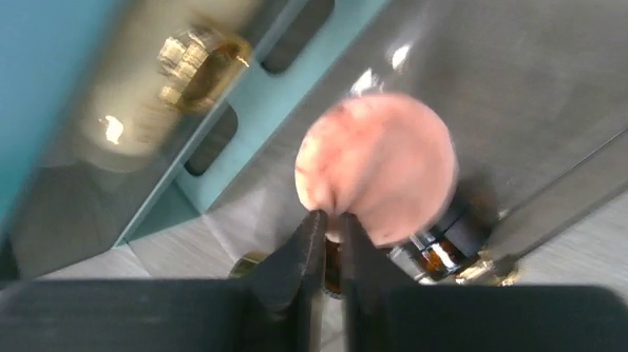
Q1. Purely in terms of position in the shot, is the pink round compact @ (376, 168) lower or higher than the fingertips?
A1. higher

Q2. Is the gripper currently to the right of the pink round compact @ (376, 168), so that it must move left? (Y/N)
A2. N

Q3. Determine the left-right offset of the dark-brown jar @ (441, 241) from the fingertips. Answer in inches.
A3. right by 2.1

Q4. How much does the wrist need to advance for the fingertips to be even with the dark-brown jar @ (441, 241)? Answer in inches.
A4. 0.9

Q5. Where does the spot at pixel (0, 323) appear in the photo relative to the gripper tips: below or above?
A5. below

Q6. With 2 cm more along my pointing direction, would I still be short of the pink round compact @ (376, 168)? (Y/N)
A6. N

